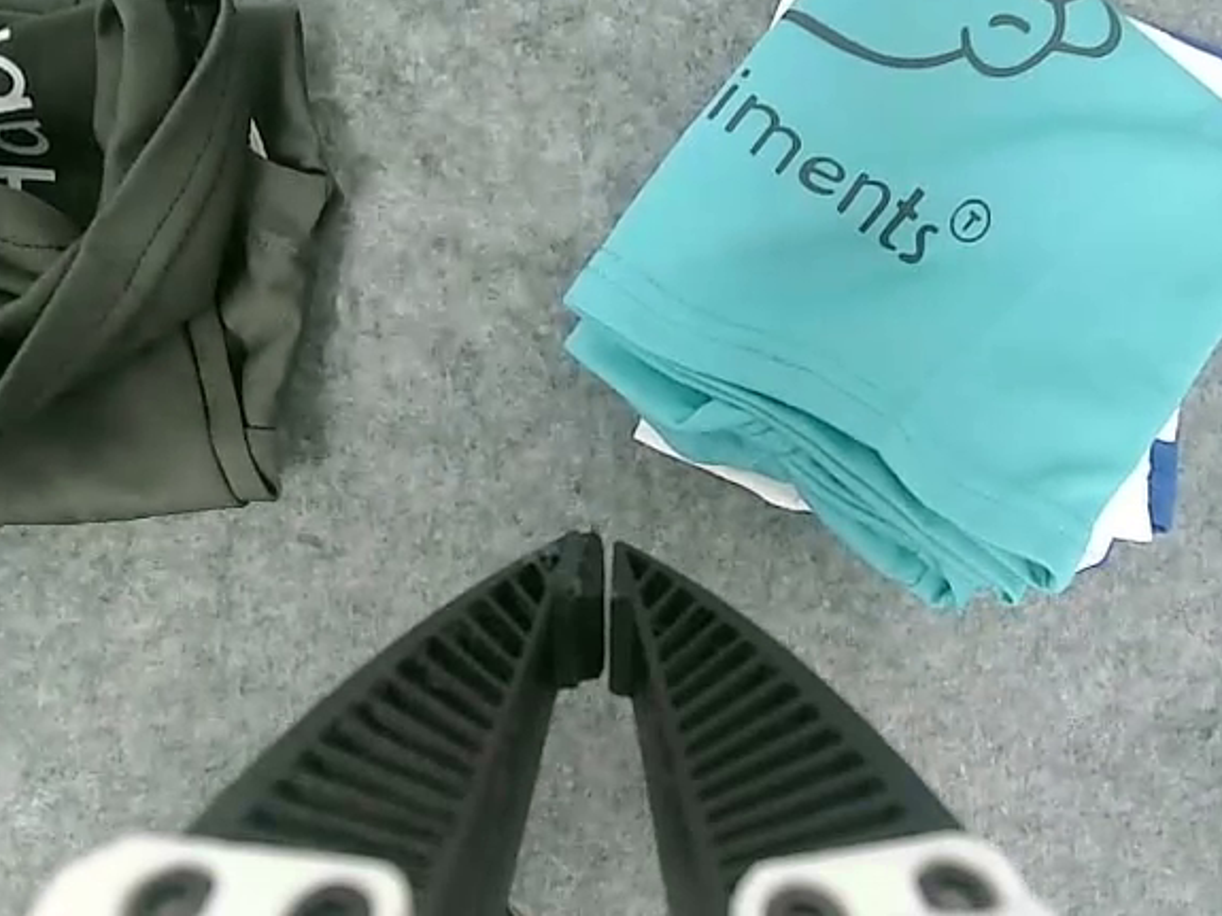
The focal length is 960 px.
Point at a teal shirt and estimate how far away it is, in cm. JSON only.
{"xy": [1031, 324], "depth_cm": 25.3}
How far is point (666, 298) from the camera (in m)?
0.248
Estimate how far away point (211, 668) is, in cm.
26.6
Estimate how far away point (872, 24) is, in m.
0.258
